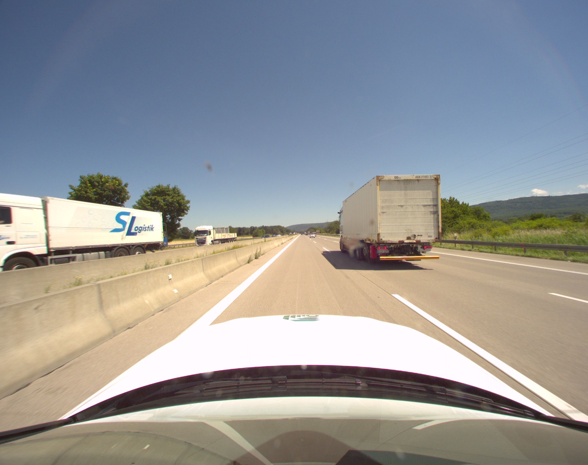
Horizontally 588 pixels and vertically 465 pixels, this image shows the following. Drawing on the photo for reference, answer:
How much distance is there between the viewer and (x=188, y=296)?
5425mm

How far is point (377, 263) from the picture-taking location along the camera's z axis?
9135 mm

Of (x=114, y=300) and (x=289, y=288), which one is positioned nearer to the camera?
(x=114, y=300)

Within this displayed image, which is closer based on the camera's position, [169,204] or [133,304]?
[133,304]

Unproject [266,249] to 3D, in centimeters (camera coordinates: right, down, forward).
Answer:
(-263, 153, 1849)

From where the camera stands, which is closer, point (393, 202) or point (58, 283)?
point (58, 283)

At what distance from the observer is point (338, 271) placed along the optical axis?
8.58m

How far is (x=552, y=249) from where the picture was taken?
11.8 meters

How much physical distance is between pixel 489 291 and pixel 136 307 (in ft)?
25.6

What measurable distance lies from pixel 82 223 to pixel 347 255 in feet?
48.5

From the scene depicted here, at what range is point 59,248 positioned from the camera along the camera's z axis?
10.1 m

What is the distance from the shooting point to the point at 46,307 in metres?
2.70

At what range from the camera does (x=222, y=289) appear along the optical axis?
6133 millimetres

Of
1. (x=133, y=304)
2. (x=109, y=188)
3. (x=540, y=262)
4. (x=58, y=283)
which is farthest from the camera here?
(x=109, y=188)

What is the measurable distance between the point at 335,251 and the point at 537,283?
497 inches

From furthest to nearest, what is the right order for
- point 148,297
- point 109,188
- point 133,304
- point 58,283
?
1. point 109,188
2. point 58,283
3. point 148,297
4. point 133,304

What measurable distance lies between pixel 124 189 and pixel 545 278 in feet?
128

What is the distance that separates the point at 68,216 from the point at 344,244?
1543 cm

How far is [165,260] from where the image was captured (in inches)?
336

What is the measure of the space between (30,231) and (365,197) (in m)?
14.4

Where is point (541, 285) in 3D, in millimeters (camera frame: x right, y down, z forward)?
(6530, 1446, 5900)

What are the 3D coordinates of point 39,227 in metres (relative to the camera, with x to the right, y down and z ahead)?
(-11.07, -0.16, 9.40)

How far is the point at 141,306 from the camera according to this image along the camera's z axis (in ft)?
13.4
